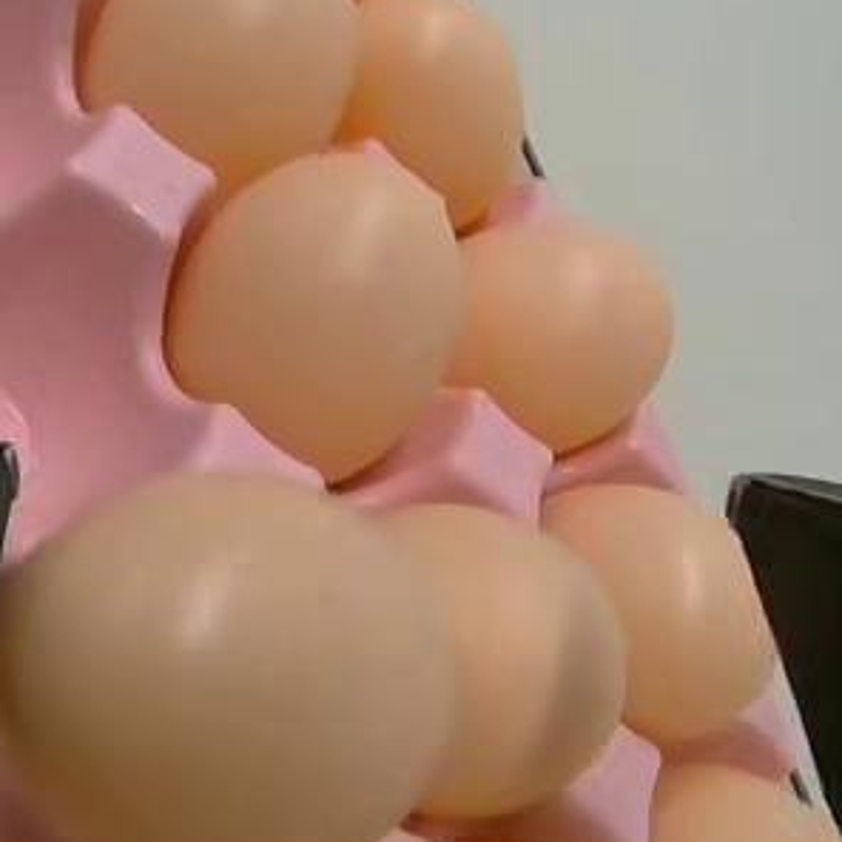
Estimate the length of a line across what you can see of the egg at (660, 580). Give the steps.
True size ≈ 3.6 cm
Endpoints: (622, 486), (721, 726)
Apparent size = √((721 - 622)² + (726 - 486)²) = 260 px
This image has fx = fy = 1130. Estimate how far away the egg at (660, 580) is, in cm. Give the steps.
Distance from the camera = focal length · true size / apparent size = 1130 · 3.6 / 260 = 15.6 cm
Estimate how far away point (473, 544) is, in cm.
13.3
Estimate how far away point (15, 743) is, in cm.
9.4
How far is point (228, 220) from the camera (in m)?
0.148
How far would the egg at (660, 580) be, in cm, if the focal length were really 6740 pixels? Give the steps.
Distance from the camera = focal length · true size / apparent size = 6740 · 3.6 / 260 = 93.3 cm
